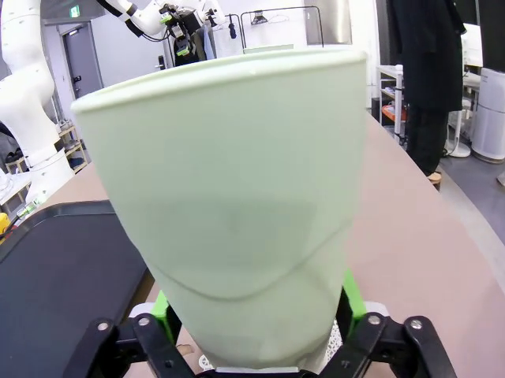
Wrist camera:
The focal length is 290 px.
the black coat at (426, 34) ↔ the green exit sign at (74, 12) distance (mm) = 4688
